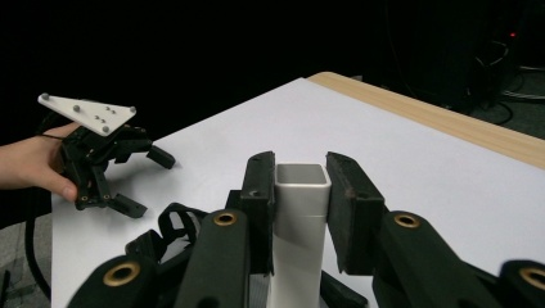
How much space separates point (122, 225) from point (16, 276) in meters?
1.216

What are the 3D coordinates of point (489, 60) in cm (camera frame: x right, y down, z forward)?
(118.5, -51.2, 150.6)

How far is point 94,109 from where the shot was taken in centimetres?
31.3

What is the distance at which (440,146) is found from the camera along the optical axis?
36.2 cm

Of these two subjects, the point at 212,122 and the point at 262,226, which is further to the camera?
the point at 212,122

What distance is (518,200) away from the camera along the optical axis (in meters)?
0.282

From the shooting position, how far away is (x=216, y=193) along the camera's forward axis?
0.364 m

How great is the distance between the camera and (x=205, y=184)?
0.383 metres

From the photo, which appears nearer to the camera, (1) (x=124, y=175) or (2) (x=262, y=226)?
(2) (x=262, y=226)

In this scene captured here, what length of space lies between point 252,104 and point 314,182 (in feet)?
1.508

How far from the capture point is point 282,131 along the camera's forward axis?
1.479 feet

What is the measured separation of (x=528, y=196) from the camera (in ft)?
0.930

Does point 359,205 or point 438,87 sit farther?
point 438,87

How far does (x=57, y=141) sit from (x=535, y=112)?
190.4 centimetres

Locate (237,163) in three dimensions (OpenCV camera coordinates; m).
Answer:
(-0.049, 0.013, 0.405)

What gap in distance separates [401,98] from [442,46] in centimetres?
121.0

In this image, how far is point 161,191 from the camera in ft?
1.268
